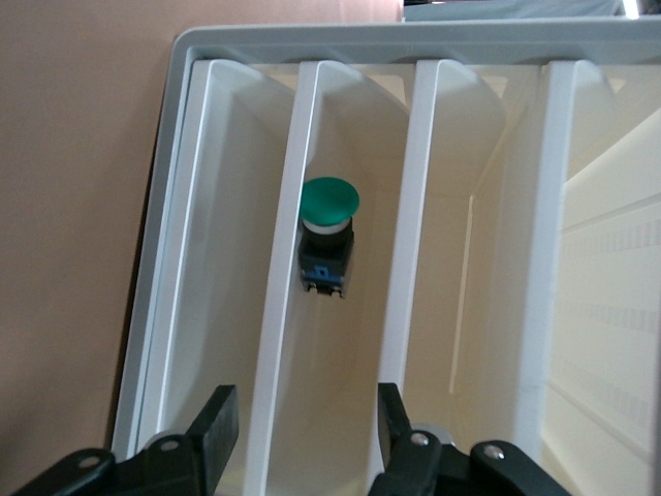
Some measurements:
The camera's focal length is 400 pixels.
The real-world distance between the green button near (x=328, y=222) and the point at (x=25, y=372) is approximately 16 centimeters.
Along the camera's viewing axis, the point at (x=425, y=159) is 21 centimeters out.
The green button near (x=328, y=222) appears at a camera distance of 23 centimeters.
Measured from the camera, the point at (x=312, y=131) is 23 centimeters away.
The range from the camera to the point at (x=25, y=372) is 17 centimeters.
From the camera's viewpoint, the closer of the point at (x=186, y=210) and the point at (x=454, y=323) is the point at (x=186, y=210).
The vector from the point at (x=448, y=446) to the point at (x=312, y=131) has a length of 18 centimeters.
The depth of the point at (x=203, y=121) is 24 centimeters.
